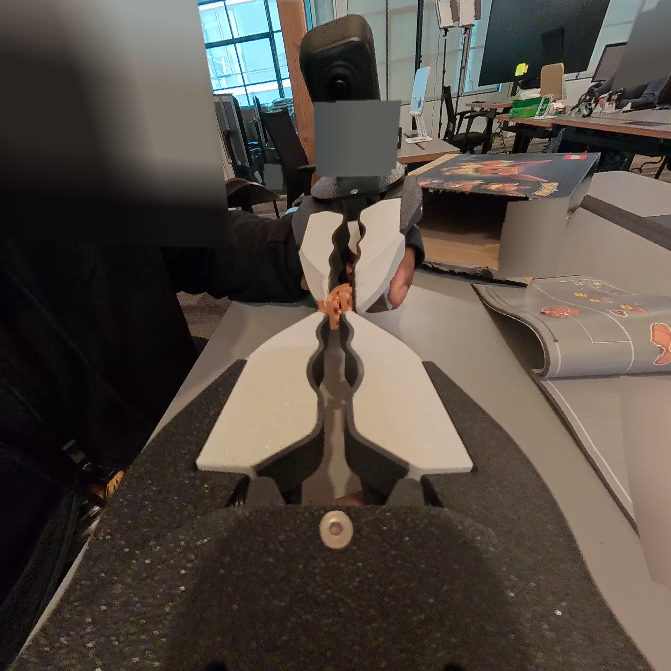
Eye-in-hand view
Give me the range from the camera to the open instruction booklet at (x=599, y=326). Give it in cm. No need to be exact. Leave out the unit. 21
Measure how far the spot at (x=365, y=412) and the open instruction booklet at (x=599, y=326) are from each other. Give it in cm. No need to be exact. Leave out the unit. 24
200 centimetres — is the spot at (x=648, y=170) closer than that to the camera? nope
